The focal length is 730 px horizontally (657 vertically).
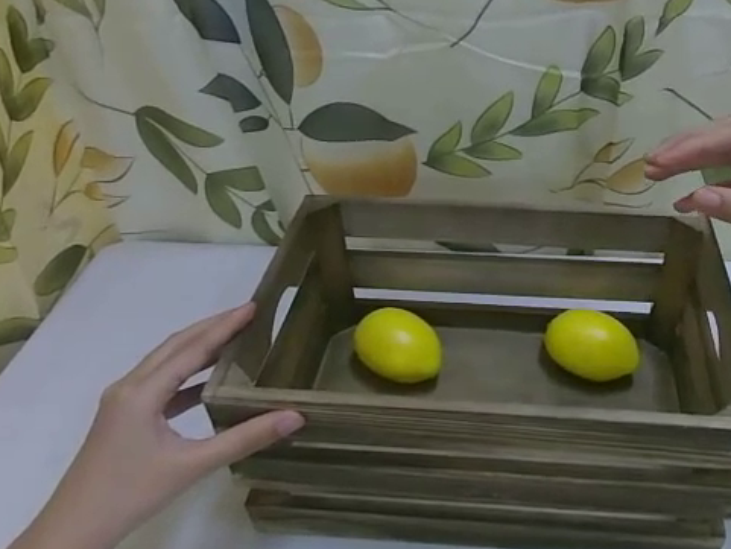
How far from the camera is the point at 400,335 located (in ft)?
1.911

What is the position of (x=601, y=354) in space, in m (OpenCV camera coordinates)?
(0.179, 0.068, 0.547)

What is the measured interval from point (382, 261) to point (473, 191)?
0.404ft

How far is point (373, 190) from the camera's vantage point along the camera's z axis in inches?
26.82

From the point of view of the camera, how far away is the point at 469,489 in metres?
0.451

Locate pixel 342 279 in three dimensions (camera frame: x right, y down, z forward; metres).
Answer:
(-0.017, 0.003, 0.605)

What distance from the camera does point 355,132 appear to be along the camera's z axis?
634 millimetres

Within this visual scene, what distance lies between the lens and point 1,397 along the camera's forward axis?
625 millimetres

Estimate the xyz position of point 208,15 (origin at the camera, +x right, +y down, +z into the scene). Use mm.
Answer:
(-129, -235, 600)

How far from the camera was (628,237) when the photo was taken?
53.3 cm

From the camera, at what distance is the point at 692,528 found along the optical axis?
17.65 inches

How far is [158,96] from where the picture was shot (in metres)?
0.636

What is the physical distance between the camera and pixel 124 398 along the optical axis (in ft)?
1.345
